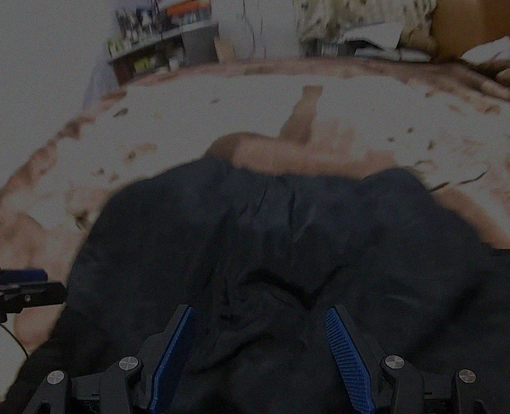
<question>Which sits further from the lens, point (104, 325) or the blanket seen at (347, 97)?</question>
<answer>blanket seen at (347, 97)</answer>
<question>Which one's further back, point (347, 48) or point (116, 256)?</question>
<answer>point (347, 48)</answer>
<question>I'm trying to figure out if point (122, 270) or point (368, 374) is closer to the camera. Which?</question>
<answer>point (368, 374)</answer>
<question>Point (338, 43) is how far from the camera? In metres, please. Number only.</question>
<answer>1.305</answer>
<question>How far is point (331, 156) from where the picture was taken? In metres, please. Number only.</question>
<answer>0.393</answer>
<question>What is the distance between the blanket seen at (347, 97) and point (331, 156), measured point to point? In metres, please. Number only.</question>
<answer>0.293</answer>
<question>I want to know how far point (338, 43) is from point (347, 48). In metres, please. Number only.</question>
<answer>0.069</answer>
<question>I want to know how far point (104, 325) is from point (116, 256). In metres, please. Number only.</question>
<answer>0.076</answer>
